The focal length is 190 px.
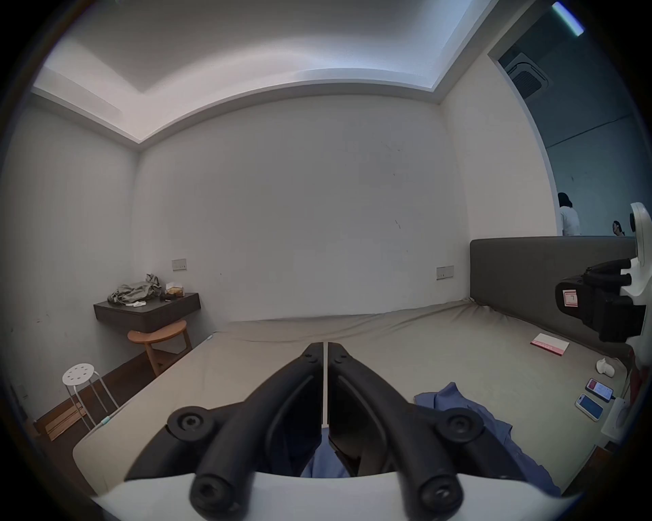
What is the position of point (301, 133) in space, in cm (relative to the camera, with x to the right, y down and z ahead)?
(-20.0, -100.4, 129.5)

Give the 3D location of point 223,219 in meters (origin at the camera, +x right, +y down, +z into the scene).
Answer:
(-0.787, -0.318, 1.330)

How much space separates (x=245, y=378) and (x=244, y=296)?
0.779 m

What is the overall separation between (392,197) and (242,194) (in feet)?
3.695

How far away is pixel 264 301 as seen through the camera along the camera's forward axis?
136.6 cm

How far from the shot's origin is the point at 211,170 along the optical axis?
51.42 inches

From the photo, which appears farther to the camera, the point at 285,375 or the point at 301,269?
the point at 301,269

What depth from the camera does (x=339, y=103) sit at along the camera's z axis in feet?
4.208

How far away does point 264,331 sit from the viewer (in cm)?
116.9

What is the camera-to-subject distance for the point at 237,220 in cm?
133.0

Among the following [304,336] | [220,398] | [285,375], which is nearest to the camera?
[285,375]

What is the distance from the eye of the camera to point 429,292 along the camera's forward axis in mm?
1366

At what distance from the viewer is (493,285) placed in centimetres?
103.5

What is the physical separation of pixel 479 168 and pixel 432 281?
3.241 ft

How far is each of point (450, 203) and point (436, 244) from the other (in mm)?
377

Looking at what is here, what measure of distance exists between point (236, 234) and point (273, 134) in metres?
0.854

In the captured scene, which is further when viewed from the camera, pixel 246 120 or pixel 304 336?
pixel 246 120

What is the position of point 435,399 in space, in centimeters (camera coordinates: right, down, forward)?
(33.9, 43.2, 43.9)

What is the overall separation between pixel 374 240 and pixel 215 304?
1.331 m

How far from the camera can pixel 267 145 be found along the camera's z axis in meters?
1.298

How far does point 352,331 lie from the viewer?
1.107 metres

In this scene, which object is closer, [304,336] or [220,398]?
[220,398]

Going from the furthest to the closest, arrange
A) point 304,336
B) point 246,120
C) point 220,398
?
point 246,120, point 304,336, point 220,398
